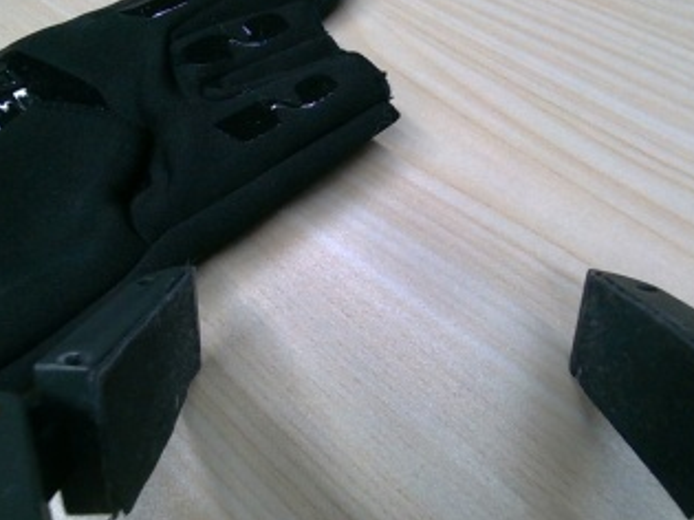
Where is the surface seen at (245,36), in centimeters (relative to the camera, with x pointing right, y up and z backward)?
(-2.9, 6.5, -13.8)

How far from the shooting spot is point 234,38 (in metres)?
0.137

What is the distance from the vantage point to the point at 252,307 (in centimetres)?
11.1

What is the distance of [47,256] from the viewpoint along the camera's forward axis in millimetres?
104

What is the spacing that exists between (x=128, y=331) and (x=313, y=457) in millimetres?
49

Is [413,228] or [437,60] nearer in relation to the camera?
[413,228]

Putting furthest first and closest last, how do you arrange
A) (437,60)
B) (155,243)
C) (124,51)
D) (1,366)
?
1. (437,60)
2. (124,51)
3. (155,243)
4. (1,366)

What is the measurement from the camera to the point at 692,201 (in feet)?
0.416

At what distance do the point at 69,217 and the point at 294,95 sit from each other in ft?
0.207

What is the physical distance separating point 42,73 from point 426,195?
0.352ft

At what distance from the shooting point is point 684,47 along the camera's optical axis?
155 millimetres

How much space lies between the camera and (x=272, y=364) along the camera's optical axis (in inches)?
4.14

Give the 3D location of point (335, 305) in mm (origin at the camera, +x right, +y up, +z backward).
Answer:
(-3, -11, -112)

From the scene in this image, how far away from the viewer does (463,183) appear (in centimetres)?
12.9

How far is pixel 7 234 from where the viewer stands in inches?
4.22

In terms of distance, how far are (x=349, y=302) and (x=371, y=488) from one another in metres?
0.039

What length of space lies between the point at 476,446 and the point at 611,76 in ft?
0.399

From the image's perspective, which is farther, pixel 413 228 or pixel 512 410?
pixel 413 228

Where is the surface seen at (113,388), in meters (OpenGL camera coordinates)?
(-0.030, -0.017, -0.061)

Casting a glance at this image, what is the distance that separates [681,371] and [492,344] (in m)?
0.045

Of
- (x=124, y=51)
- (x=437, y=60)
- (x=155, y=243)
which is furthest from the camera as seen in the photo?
(x=437, y=60)

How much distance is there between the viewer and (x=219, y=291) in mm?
113

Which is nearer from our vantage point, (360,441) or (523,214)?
(360,441)
